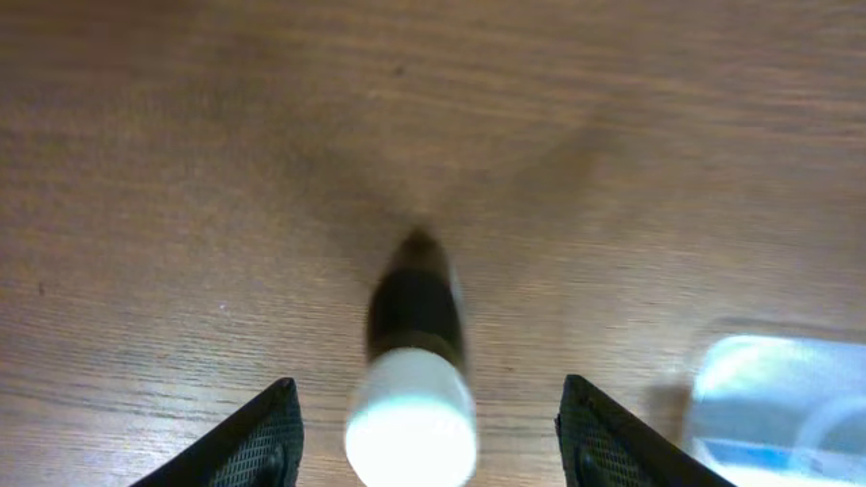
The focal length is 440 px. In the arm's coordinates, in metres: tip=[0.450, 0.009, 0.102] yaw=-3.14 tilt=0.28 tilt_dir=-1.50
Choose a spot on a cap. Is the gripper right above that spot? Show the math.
Cap: at (410, 422)
Where the gripper would land: (430, 392)
Gap right in the picture: about -0.005 m
Gap up in the picture: about -0.006 m
Picture right, in the arm's axes = (cos(yaw), sin(yaw)) = (cos(-3.14), sin(-3.14)) = (-1.000, -0.002)
Picture up, in the arm's axes = (-sin(yaw), cos(yaw)) = (0.002, -1.000)
Move = gap right * picture right + gap up * picture up = -0.005 * (-1.000, -0.002) + (-0.006) * (0.002, -1.000) = (0.005, 0.006) m
New position = tip + move = (0.450, 0.009) + (0.005, 0.006) = (0.455, 0.015) m
Distance to move = sqrt(0.005^2 + 0.006^2) = 0.008 m
Lined up (within 0.02 m)? 0.008 < 0.02, so yes
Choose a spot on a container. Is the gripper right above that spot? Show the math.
Container: at (785, 405)
Where the gripper would land: (430, 392)
Gap right in the picture: about 0.176 m
Gap up in the picture: about -0.067 m
Picture right, in the arm's axes = (cos(yaw), sin(yaw)) = (cos(-3.14), sin(-3.14)) = (-1.000, -0.002)
Picture up, in the arm's axes = (-sin(yaw), cos(yaw)) = (0.002, -1.000)
Move = gap right * picture right + gap up * picture up = 0.176 * (-1.000, -0.002) + (-0.067) * (0.002, -1.000) = (-0.176, 0.067) m
New position = tip + move = (0.450, 0.009) + (-0.176, 0.067) = (0.274, 0.076) m
Distance to move = sqrt((-0.176)^2 + 0.067^2) = 0.188 m
Lined up (within 0.02 m)? 0.188 >= 0.02, so no
